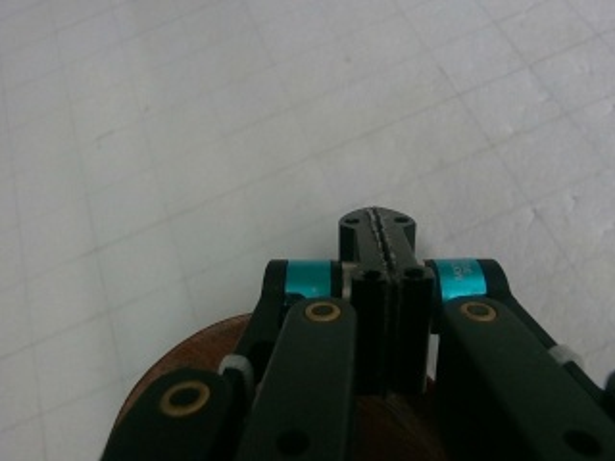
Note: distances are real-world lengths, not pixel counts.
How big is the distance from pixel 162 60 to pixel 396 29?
0.083 metres

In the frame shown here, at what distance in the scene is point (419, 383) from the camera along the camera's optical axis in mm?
73

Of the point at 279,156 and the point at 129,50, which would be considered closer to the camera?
the point at 279,156

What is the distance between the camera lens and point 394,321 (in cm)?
7.1

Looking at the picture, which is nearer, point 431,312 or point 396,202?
point 431,312

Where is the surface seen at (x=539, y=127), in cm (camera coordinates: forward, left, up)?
(11.5, -6.6, 2.9)

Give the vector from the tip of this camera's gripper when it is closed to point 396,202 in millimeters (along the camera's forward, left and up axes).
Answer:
(3, -10, 14)

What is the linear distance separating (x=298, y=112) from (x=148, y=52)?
0.215 feet

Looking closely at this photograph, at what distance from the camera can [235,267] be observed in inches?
4.62

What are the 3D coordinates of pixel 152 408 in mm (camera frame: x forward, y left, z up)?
(52, 19, -22)

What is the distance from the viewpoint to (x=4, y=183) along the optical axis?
145 millimetres

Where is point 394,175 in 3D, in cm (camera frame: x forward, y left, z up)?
(11.8, -2.5, 1.6)

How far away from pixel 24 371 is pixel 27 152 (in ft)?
0.244

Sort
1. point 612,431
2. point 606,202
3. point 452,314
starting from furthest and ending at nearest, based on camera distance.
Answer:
point 606,202 > point 452,314 > point 612,431

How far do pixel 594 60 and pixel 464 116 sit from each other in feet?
0.141

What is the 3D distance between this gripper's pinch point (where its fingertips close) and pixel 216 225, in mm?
44

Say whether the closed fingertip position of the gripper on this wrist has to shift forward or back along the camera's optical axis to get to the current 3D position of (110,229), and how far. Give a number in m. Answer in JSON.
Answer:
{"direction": "forward", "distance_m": 0.018}

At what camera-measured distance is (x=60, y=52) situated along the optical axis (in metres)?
0.164

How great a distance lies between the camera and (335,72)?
0.135m

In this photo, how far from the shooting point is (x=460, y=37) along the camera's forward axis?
0.131 metres

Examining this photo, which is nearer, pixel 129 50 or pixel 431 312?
pixel 431 312

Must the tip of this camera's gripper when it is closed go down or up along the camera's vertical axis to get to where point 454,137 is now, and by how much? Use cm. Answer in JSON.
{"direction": "up", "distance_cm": 3.3}

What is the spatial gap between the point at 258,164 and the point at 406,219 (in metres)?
0.057

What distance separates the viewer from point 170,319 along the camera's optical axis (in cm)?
11.6

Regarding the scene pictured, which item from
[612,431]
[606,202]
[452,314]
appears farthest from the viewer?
[606,202]

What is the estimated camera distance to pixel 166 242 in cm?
12.5

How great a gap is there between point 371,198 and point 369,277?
0.049 m
